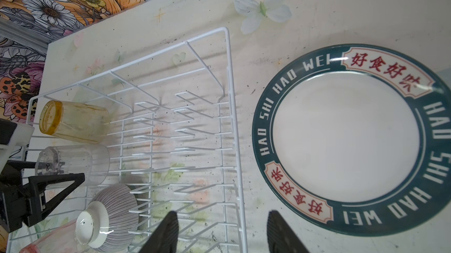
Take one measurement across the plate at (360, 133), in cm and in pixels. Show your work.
Real span ≈ 19.6 cm
Edges: (344, 233), (378, 46)
Apparent span = √((378 - 344)² + (233 - 46)²) = 190 px
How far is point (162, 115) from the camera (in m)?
0.369
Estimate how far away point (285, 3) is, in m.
0.300
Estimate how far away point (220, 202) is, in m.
0.292
